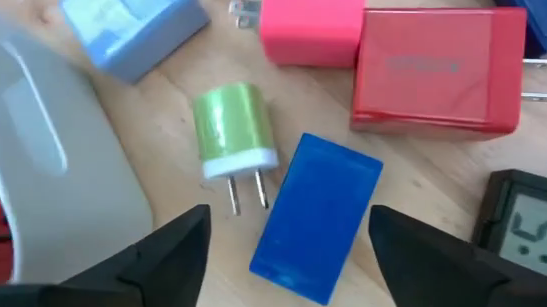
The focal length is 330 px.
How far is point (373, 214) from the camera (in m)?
0.105
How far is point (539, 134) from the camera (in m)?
0.128
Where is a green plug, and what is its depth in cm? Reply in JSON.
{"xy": [229, 126], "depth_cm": 12.3}
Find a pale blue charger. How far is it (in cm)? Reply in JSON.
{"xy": [132, 21], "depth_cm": 13.9}
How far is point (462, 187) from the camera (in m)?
0.133
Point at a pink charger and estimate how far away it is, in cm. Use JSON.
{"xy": [312, 17], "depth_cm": 11.9}
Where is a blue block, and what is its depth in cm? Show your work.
Location: (317, 216)
Edges: (287, 288), (344, 147)
Size in the image = √((344 − 287)² + (288 − 147)²) = 152 px
Physical size ≈ 5.7 cm
Depth = focal length × physical size / size in the image = 330 × 5.7 / 152 = 12.4 cm
